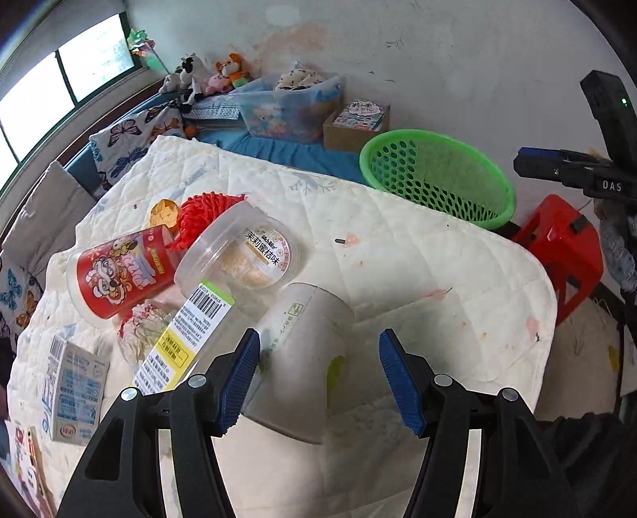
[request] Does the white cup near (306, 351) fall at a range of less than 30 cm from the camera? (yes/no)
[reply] yes
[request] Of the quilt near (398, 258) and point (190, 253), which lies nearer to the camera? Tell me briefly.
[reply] Of the quilt near (398, 258) and point (190, 253), the camera is closer to point (190, 253).
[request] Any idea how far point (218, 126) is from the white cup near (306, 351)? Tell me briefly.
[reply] The estimated distance from the white cup near (306, 351) to point (218, 126) is 143.5 cm.
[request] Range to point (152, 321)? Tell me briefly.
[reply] In camera coordinates, point (152, 321) has a depth of 15.5 cm.
